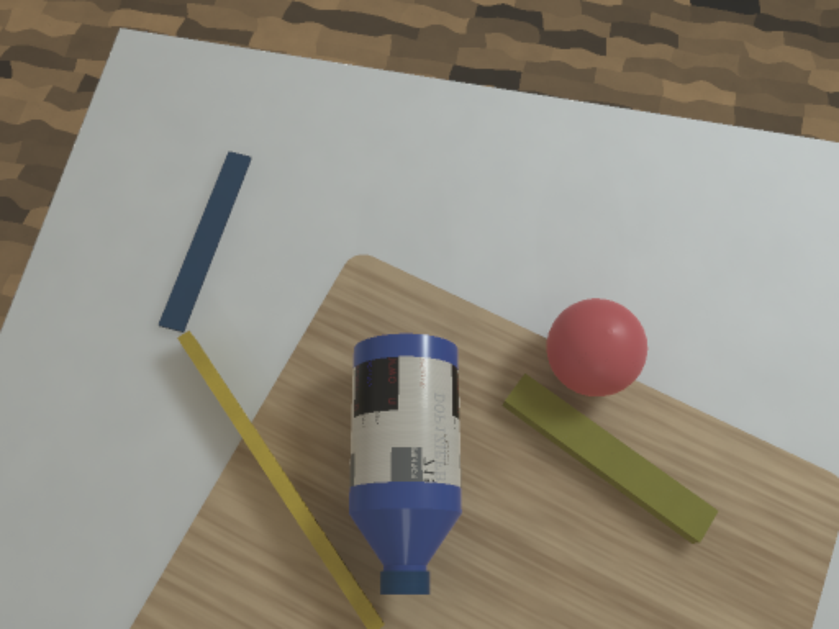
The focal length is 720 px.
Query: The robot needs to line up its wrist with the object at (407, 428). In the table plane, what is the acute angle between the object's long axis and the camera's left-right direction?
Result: 90 degrees
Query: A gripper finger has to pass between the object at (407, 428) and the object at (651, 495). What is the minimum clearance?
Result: 3.6 cm
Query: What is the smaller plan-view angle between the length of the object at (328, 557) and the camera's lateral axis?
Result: 54 degrees
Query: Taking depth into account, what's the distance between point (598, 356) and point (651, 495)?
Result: 10.2 cm
